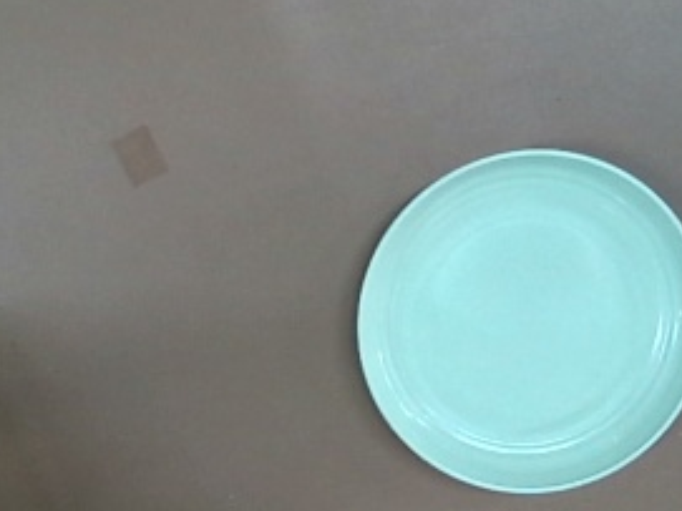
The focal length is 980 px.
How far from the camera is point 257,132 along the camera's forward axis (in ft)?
1.87

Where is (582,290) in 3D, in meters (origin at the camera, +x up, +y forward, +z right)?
(-0.021, 0.569, 0.140)

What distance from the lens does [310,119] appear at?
569mm

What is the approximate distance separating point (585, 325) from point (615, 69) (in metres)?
0.15

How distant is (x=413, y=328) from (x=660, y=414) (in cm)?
15.2

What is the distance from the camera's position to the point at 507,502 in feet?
1.95

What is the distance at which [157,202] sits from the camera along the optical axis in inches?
22.68

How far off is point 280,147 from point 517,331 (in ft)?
0.57

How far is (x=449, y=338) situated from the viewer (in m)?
0.57

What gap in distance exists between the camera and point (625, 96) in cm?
56.3

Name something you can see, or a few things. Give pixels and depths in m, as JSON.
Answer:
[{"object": "mint-green plate", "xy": [532, 320], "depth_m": 0.572}]

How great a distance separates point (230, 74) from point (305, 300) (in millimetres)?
138

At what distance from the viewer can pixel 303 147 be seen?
1.872 ft

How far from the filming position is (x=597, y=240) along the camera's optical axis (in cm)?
56.5

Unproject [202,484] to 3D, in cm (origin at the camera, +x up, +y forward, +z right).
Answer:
(-14.3, 59.7, -8.6)
